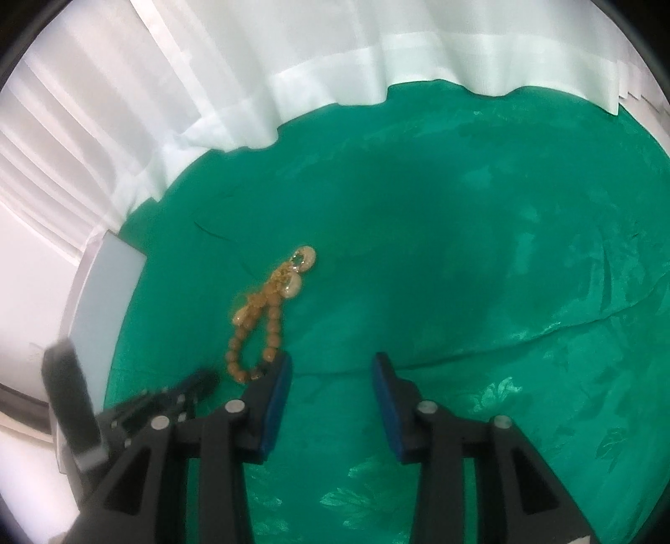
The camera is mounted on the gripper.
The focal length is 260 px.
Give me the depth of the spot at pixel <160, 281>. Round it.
31 centimetres

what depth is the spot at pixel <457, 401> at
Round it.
12 centimetres

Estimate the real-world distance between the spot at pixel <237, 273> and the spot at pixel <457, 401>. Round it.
21 centimetres

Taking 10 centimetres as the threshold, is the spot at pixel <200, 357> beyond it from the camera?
Yes

